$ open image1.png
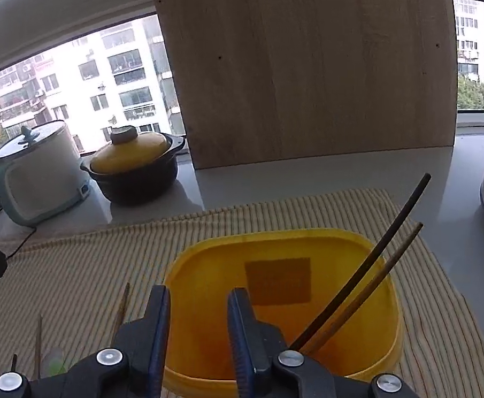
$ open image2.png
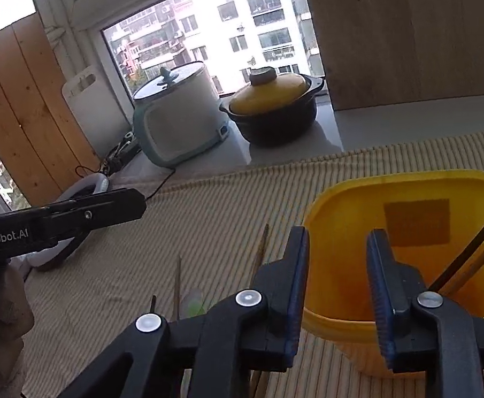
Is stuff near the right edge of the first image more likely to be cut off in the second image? yes
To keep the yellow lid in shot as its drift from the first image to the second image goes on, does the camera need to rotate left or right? right
